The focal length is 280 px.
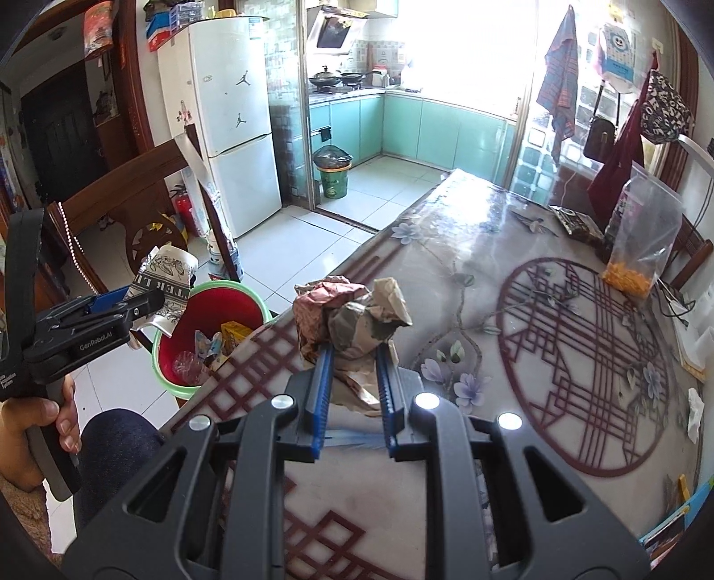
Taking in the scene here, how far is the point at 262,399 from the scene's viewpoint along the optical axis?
10.74 inches

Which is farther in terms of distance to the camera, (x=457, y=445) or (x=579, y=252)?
(x=579, y=252)

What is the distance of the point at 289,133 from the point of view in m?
1.670

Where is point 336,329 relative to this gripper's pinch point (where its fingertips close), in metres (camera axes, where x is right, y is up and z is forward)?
(-0.009, 0.015, -0.013)

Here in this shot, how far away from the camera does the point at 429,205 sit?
1.873 feet

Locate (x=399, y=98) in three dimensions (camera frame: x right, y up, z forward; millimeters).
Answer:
(443, 1826, 2307)

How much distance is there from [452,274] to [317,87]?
244.0 cm

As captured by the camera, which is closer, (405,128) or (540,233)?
(540,233)

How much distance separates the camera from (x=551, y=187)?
0.945 m

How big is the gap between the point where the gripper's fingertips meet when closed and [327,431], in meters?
0.174

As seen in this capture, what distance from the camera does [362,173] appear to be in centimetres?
245.8

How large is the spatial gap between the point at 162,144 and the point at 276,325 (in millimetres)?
528

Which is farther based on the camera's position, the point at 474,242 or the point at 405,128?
the point at 405,128

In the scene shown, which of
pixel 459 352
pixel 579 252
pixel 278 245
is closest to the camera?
pixel 459 352

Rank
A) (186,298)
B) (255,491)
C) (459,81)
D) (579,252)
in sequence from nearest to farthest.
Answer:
(255,491) → (186,298) → (579,252) → (459,81)

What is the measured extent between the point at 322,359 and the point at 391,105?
2.956m

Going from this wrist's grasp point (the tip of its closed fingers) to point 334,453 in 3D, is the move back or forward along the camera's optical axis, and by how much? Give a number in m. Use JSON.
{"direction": "forward", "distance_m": 0.104}

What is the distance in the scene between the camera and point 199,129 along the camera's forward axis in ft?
3.889

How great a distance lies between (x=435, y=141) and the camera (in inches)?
95.02

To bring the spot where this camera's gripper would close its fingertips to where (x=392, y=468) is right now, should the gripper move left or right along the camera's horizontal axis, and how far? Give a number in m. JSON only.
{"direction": "right", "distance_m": 0.036}

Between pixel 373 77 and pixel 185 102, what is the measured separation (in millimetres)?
2243

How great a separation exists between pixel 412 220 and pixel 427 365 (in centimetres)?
30.9

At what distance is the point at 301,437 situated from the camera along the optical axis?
6.8cm

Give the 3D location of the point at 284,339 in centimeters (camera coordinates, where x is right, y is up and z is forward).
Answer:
(-8.9, -7.5, 33.1)

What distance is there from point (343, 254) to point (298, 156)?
2.599 feet

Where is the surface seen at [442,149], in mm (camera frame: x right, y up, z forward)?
(869, 1298, 2420)

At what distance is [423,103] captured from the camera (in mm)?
2219
